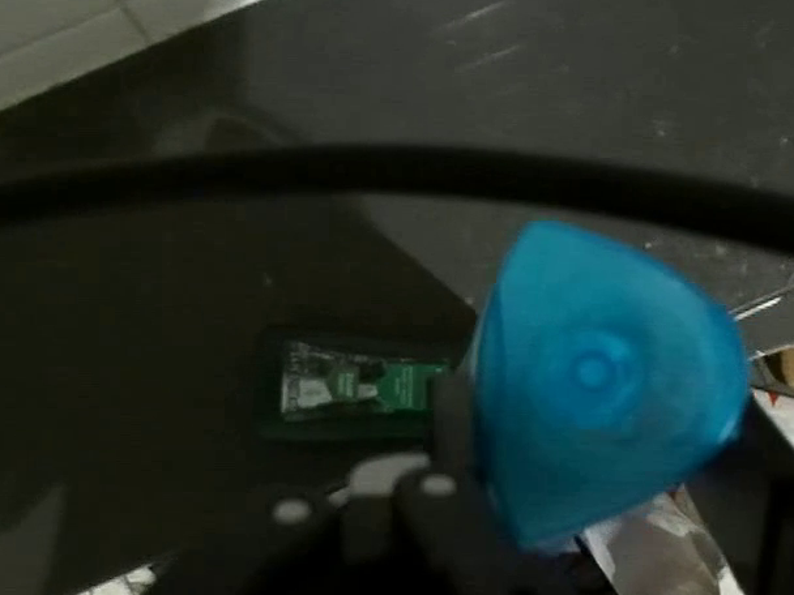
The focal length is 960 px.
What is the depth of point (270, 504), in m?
0.116
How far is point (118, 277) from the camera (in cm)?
41.2
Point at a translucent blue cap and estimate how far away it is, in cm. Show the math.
Pixel: (606, 363)
Edge pixels: (473, 358), (720, 448)
Apparent size = √((720 - 473)² + (448 - 358)²) = 263 px
True size ≈ 4.1 cm
Depth = focal length · true size / apparent size = 960 · 4.1 / 263 = 15.0 cm
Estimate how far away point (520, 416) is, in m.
0.149
